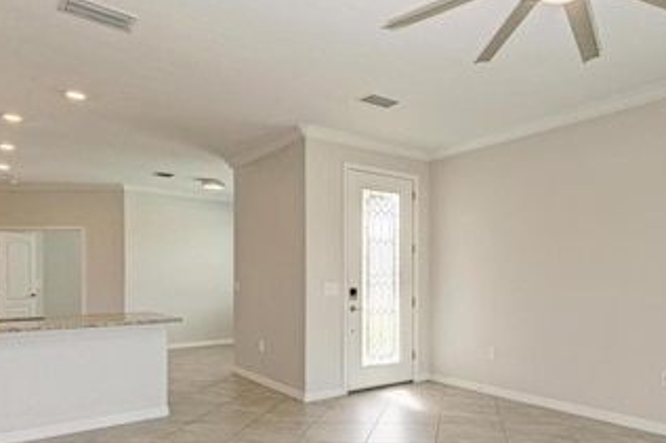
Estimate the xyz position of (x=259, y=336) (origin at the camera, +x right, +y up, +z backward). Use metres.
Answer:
(-0.76, -1.35, -5.97)

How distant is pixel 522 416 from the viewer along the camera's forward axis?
3975 millimetres

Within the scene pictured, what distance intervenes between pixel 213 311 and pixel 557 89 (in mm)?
7084

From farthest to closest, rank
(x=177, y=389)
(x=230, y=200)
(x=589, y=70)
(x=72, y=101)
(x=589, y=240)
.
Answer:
(x=230, y=200) > (x=177, y=389) > (x=72, y=101) > (x=589, y=240) > (x=589, y=70)

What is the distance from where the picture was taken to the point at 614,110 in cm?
385

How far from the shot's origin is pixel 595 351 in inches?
150

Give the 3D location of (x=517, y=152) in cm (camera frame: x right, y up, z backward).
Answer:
(184, 67, -475)

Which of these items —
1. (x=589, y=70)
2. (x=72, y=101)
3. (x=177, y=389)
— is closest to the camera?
(x=589, y=70)

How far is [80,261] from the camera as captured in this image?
9.00m

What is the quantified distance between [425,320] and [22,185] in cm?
683

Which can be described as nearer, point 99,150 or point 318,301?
point 318,301

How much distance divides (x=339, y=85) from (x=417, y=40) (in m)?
0.95

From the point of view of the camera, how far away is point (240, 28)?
3224mm

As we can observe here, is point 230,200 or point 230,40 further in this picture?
point 230,200

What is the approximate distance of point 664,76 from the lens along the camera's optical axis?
3331 millimetres

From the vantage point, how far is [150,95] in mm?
4535

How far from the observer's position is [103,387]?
457 centimetres

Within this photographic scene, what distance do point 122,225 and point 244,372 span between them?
11.9 ft

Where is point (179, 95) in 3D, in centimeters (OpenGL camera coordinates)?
(-112, 96, -448)

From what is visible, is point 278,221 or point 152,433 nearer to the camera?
point 152,433

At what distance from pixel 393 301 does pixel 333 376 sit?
41.3 inches

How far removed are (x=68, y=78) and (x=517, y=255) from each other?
387cm

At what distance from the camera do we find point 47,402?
14.3ft
